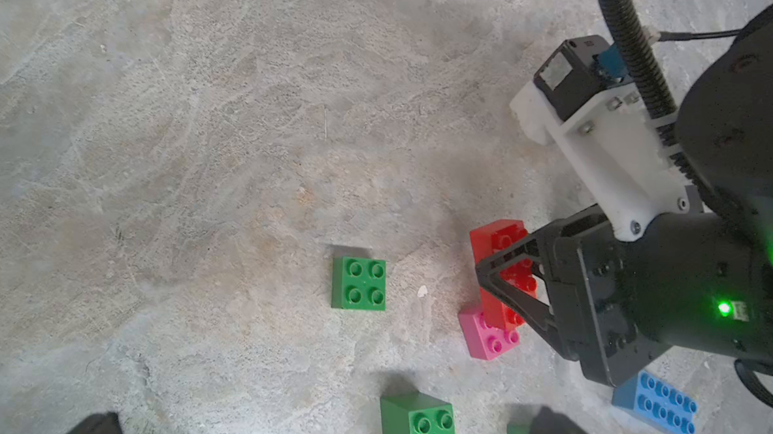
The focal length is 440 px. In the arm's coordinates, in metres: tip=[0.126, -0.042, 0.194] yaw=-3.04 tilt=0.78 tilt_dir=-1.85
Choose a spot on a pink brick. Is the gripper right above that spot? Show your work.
Pink brick: pixel (488, 335)
Going straight down, the gripper lands at: (220, 345)
Gap right in the image: about 0.184 m
Gap up in the image: about 0.001 m
Image right, in the arm's axes = (cos(yaw), sin(yaw)) = (cos(-3.04), sin(-3.04)) = (-0.995, -0.101)
Image up, in the arm's axes = (-sin(yaw), cos(yaw)) = (0.101, -0.995)
Move = gap right * image right + gap up * image up = 0.184 * (-0.995, -0.101) + 0.001 * (0.101, -0.995) = (-0.183, -0.020) m
Goal = tip + move = (0.126, -0.042) + (-0.183, -0.020) = (-0.057, -0.062) m
Length of the move = sqrt((-0.183)^2 + (-0.020)^2) = 0.184 m
Lined up (within 0.02 m)? 0.184 >= 0.02, so no
